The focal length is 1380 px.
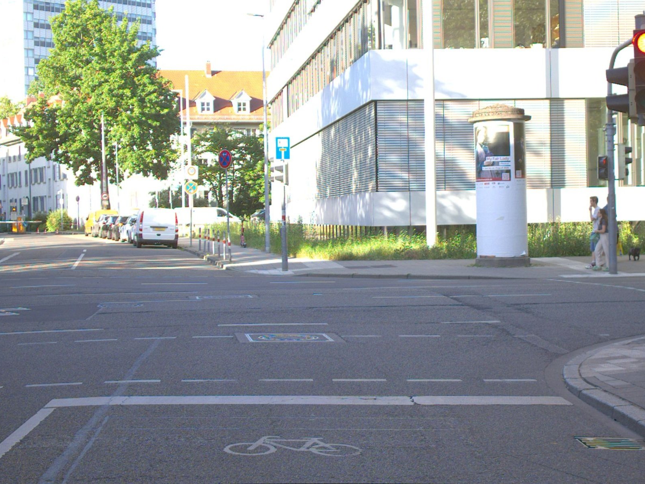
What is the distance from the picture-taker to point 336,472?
8381 millimetres

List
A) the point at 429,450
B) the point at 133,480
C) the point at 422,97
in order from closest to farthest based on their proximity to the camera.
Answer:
the point at 133,480
the point at 429,450
the point at 422,97

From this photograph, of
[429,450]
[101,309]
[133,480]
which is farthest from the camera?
[101,309]

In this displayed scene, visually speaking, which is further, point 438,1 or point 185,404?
point 438,1

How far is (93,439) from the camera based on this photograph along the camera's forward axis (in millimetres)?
9536

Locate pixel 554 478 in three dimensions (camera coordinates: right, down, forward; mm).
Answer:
(1398, 1416, 8307)

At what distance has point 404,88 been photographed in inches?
1846

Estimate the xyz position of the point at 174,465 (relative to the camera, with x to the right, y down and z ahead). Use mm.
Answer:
(-911, 1367, 8521)

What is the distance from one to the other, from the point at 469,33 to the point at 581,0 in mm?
5345

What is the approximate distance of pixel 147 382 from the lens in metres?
12.6

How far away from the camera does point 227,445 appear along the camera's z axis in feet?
30.5

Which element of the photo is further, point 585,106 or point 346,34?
point 346,34

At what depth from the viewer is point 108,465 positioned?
28.1ft

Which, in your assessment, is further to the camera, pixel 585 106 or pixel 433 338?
pixel 585 106

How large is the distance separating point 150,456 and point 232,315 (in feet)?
36.7

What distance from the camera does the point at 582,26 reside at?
47.8m

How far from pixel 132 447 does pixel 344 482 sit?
172 cm

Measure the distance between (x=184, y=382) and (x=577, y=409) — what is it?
12.1ft

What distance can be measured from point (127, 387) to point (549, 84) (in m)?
36.9

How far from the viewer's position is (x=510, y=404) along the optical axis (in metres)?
11.4

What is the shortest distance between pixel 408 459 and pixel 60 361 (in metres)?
6.75

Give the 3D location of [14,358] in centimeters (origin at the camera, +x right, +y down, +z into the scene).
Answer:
(-338, 127, 1516)

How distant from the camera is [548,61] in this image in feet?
155
